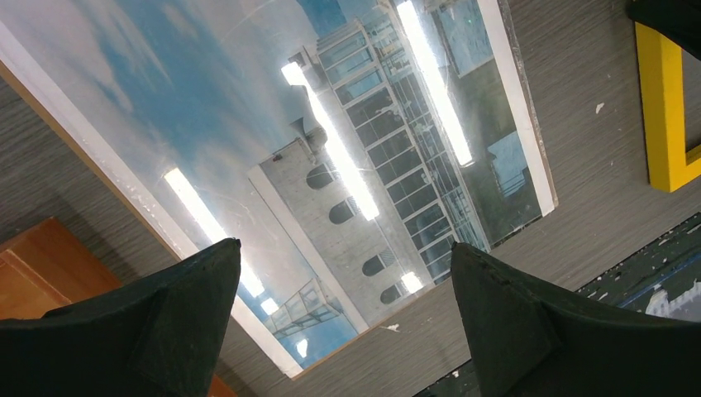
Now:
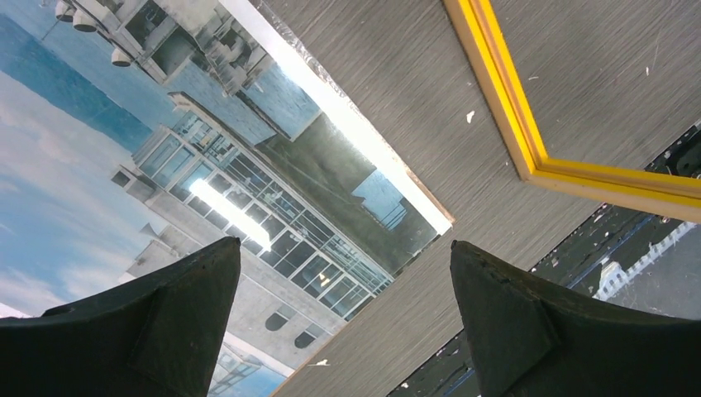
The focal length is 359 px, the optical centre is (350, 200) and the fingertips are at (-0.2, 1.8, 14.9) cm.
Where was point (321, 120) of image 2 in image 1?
[489, 66]
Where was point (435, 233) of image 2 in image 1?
[539, 213]
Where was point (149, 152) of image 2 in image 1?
[334, 42]
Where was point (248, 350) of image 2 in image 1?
[335, 291]
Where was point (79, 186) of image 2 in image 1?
[256, 54]
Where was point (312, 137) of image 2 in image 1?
[477, 80]
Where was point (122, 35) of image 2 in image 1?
out of view
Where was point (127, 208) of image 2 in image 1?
[289, 94]
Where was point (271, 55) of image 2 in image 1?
out of view
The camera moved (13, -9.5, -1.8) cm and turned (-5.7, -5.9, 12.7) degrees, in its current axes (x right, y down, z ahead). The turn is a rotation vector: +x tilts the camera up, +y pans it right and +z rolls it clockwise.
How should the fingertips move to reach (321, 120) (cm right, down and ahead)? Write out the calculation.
In image 1: (489, 66)
Lens distortion: small
Without the rotation = (489, 66) rotated by (5.7, 5.9, -12.7) degrees = (500, -18)
Disparity in x = 500 - 321 = 179 px
Pixels from centre = 500 - 350 = 150 px
Depth = (focal length · move right - pixels from centre · move ahead) / disparity = (359 · 13 - 150 · (-1.8)) / 179 = (4667 - (-270)) / 179 = 4937 / 179 = 27.6 cm
Right of the camera = (x - centre x) · depth / focal length = (321 - 350) · 27.6 / 359 = -2.2 cm
Down from the camera = (y - centre y) · depth / focal length = (120 - 200) · 27.6 / 359 = -6.2 cm
From the fingertips = (right, down, depth) - fingertips = (-2.2, -6.2, 27.6) - (-0.2, 1.8, 14.9) = (-2.0, -8.0, 12.7) cm
Would the fingertips close on that exact spot? no
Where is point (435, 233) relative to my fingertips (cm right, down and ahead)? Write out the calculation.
In image 1: (539, 213)
Lens distortion: small
Without the rotation = (539, 213) rotated by (5.7, 5.9, -12.7) degrees = (584, 128)
Disparity in x = 584 - 435 = 149 px
Pixels from centre = 584 - 350 = 234 px
Depth = (focal length · move right - pixels from centre · move ahead) / disparity = (359 · 13 - 234 · (-1.8)) / 149 = (4667 - (-421.2)) / 149 = 5088.2 / 149 = 34.1 cm
Right of the camera = (x - centre x) · depth / focal length = (435 - 350) · 34.1 / 359 = 8.1 cm
Down from the camera = (y - centre y) · depth / focal length = (233 - 200) · 34.1 / 359 = 3.1 cm
From the fingertips = (right, down, depth) - fingertips = (8.1, 3.1, 34.1) - (-0.2, 1.8, 14.9) = (8.3, 1.3, 19.2) cm
Would the fingertips close on that exact spot? no
